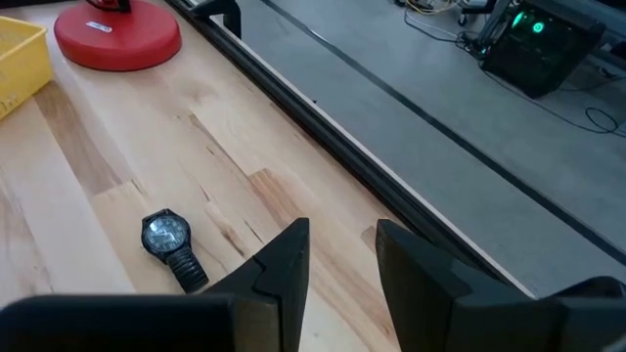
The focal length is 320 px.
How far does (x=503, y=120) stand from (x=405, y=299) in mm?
2324

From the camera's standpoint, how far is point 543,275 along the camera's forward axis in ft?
4.390

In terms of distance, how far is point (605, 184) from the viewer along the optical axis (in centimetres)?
179.3

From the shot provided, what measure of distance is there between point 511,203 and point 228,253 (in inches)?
66.12

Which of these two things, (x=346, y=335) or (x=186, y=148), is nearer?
(x=346, y=335)

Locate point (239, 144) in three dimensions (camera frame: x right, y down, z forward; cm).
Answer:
(-8.2, -3.6, 35.3)

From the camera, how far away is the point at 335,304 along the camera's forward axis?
260 mm

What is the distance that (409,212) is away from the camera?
31.8 centimetres

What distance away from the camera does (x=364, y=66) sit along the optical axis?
2.172 m

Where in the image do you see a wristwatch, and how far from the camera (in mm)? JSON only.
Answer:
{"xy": [168, 240], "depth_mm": 254}

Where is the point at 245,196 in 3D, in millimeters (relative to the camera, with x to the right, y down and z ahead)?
(-66, 19, 312)

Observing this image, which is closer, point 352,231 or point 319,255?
point 319,255

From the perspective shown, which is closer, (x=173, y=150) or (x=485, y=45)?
(x=173, y=150)

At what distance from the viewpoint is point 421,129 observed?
1.838 metres

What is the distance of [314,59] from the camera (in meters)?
2.124

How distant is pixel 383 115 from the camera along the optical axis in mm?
1862

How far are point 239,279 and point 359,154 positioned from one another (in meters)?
0.299

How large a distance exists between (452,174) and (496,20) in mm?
1623
